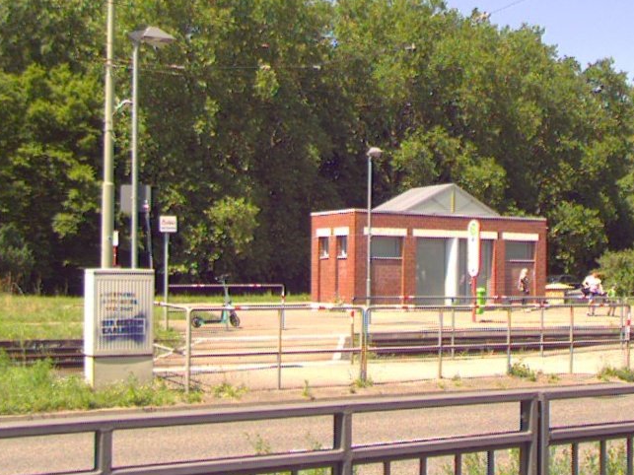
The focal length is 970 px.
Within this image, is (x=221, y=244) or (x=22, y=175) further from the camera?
(x=221, y=244)

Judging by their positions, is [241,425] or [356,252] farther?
[356,252]

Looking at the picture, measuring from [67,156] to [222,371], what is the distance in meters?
40.8

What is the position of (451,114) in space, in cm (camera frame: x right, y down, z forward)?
(1018, -888, 7355)

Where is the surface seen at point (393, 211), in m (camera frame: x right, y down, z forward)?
(2.68, -0.86, 33.39)

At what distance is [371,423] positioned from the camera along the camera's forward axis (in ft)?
33.2

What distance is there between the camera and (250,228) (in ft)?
192

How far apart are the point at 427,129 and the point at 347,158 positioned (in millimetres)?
5951

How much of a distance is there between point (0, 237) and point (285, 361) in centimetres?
3727

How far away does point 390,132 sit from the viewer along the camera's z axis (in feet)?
250

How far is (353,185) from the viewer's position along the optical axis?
68.7m

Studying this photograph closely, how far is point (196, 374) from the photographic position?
12753 mm

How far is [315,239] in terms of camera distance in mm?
34738

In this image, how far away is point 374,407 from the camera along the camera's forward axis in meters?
11.2

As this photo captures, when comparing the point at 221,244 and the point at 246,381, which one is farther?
the point at 221,244

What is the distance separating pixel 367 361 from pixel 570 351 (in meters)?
4.38

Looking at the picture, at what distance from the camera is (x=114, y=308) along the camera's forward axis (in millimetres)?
11464

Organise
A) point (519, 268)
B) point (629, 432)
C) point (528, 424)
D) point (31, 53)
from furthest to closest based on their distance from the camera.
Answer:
1. point (31, 53)
2. point (519, 268)
3. point (528, 424)
4. point (629, 432)

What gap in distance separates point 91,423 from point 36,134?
1775 inches

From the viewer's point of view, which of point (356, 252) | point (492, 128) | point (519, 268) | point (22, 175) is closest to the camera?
point (356, 252)

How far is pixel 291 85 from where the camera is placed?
209ft

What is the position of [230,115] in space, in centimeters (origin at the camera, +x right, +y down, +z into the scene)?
(-520, -703, 5868)

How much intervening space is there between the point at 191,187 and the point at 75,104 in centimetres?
760
